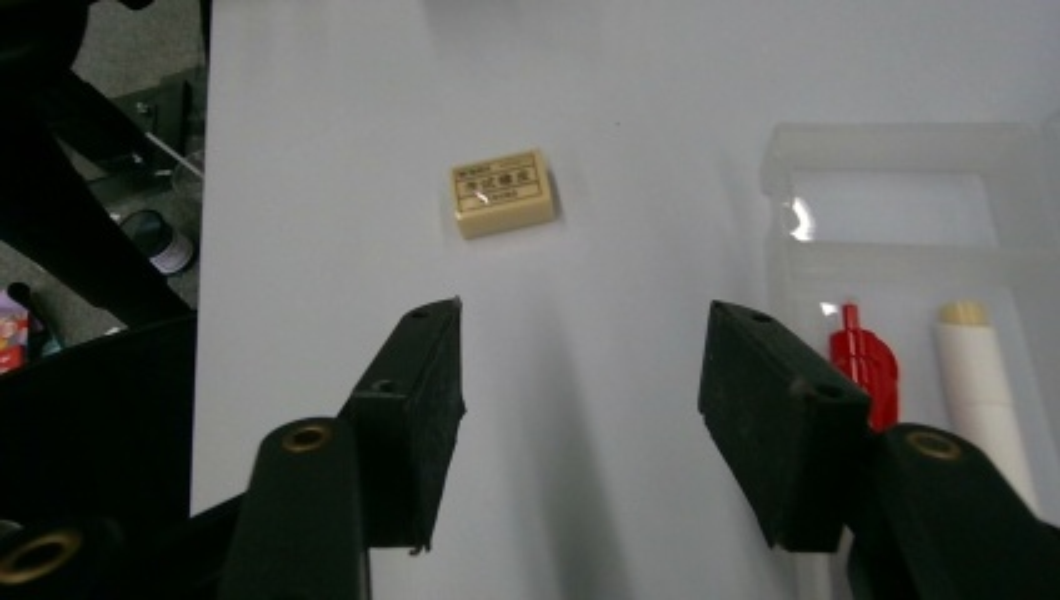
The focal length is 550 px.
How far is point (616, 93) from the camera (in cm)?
20.7
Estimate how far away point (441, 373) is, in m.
0.087
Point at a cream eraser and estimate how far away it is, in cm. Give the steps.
Position in the image: (501, 191)
Edges: (455, 204), (547, 183)
Apparent size = √((547 - 455)² + (204 - 183)²) = 94 px
Real size ≈ 3.1 cm
Depth = focal length × real size / apparent size = 550 × 3.1 / 94 = 18.1 cm
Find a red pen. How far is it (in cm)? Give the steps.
Position in the image: (863, 356)
Edges: (843, 325), (896, 413)
Apparent size = √((896 - 843)² + (413 - 325)²) = 103 px
Real size ≈ 2.6 cm
Depth = focal length × real size / apparent size = 550 × 2.6 / 103 = 13.9 cm
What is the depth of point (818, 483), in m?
0.070
